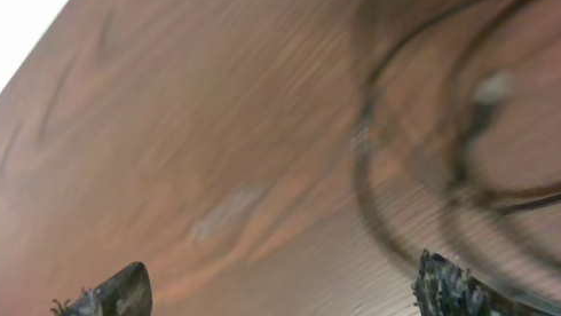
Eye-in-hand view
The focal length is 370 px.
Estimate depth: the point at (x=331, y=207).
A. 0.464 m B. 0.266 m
B.
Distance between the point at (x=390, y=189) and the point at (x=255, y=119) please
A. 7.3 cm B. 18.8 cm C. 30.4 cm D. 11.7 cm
D.
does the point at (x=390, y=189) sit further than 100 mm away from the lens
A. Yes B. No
A.
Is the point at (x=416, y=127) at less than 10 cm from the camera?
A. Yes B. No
B.
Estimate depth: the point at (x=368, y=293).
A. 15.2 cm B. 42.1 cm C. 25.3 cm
C.
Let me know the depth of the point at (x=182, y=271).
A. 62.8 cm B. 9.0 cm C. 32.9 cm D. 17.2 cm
C.
